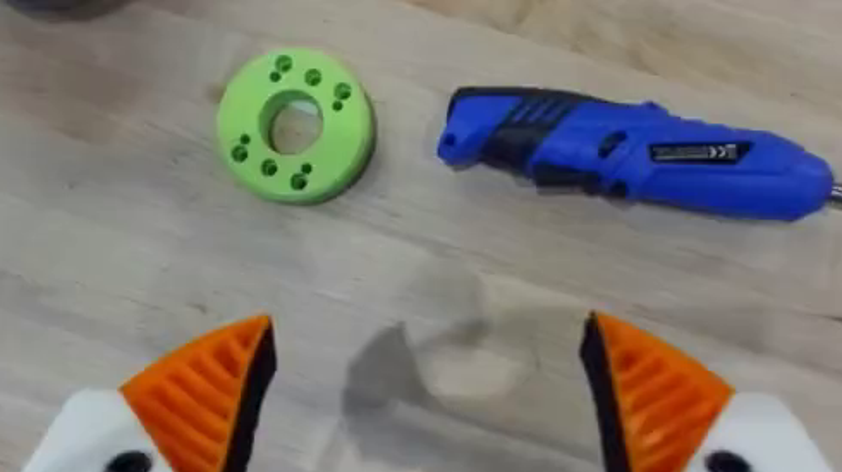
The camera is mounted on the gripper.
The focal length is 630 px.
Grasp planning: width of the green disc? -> 9.1 cm
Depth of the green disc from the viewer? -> 35.9 cm
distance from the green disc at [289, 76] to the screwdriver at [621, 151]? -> 18.8 cm
